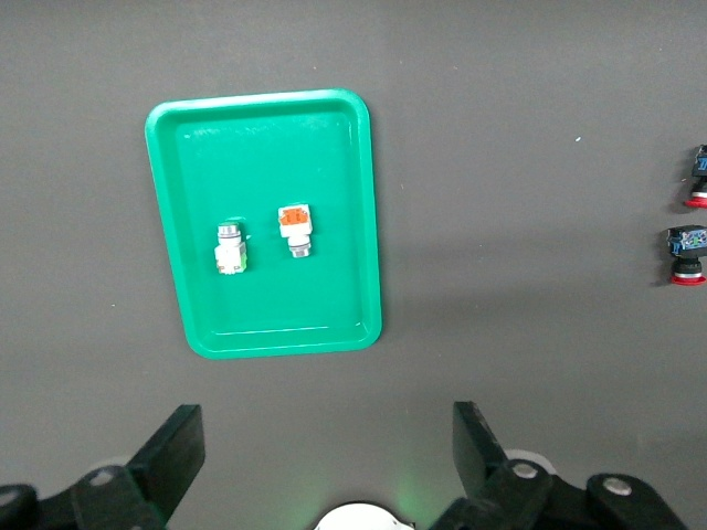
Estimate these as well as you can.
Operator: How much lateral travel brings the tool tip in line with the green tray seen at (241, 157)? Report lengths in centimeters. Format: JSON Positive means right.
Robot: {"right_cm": -13.4}
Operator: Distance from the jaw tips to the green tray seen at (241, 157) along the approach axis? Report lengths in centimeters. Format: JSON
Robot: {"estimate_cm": 38.5}
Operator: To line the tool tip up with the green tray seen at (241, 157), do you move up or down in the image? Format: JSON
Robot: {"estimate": "up"}
